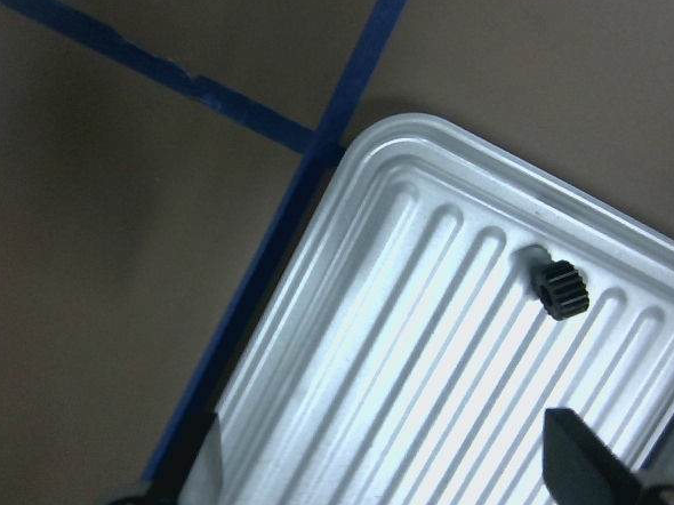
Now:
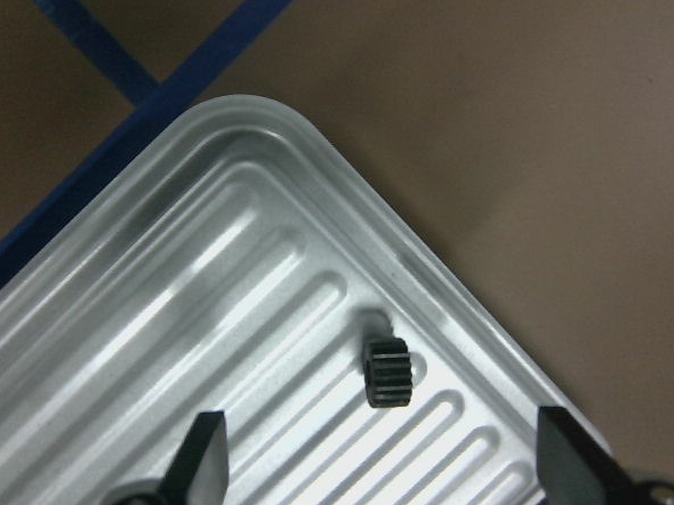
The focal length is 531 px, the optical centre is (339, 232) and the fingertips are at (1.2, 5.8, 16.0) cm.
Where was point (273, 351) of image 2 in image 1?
[462, 303]
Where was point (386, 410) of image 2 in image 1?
[564, 321]
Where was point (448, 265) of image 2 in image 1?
[579, 187]
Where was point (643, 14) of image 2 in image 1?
out of view
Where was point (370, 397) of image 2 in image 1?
[554, 313]
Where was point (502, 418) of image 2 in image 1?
[660, 297]
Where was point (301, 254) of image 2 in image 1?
[461, 221]
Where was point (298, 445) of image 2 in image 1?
[504, 367]
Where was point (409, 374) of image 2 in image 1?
[582, 285]
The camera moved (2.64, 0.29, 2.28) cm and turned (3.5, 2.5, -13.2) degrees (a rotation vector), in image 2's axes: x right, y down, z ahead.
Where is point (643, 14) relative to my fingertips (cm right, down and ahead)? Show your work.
In image 1: out of view, so can't triangulate
Depth ≈ 17.8 cm
Right of the camera = (x − centre x) × depth ÷ focal length = (643 − 339) × 17.8 ÷ 531 = 10.2 cm
Down from the camera = (y − centre y) × depth ÷ focal length = (14 − 232) × 17.8 ÷ 531 = -7.3 cm
Offset = (right, down, depth) − fingertips = (10.2, -7.3, 17.8) − (1.2, 5.8, 16.0) = (9.0, -13.1, 1.8) cm
Between the fingers? no
